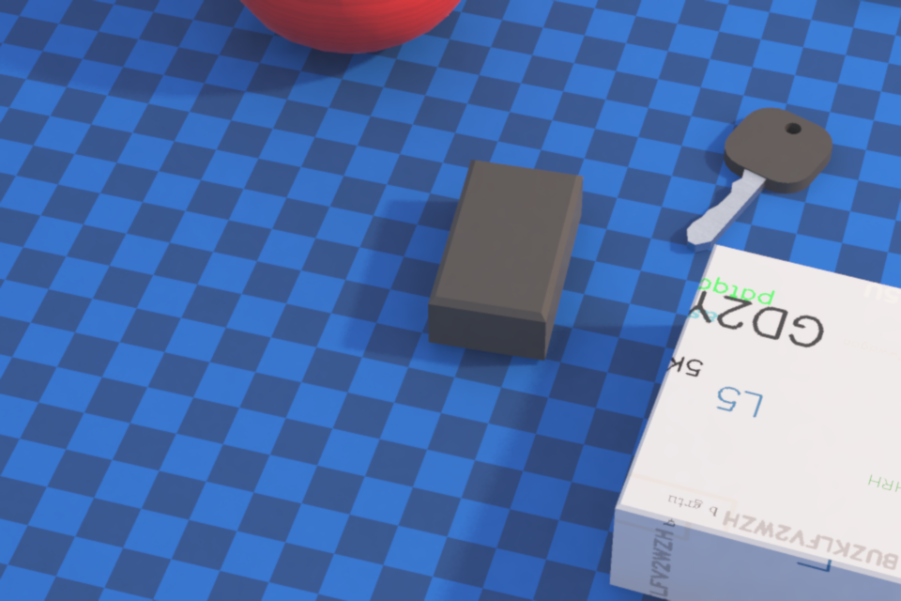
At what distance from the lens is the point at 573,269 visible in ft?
1.928

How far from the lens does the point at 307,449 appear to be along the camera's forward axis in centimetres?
55.2

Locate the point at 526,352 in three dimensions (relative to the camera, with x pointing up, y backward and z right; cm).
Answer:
(-1.1, -56.6, 1.7)

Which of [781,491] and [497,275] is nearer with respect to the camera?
[781,491]

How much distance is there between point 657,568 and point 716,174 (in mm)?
125

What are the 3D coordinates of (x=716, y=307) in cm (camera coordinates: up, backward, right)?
(-0.1, -54.3, 5.6)

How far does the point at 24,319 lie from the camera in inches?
22.74

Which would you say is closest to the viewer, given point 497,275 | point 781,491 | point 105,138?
point 781,491

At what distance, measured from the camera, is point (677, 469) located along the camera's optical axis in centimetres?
51.4

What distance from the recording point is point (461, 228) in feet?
1.887

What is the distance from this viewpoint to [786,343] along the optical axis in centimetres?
53.6

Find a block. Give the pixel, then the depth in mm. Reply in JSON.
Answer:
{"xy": [506, 260], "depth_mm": 568}

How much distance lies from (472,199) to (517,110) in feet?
0.162

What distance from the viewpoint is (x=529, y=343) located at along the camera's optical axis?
1.850 feet

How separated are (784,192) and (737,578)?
12.4 cm

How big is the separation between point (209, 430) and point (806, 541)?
0.441 feet

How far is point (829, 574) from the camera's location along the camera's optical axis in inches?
19.71

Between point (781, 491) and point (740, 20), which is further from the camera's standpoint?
point (740, 20)
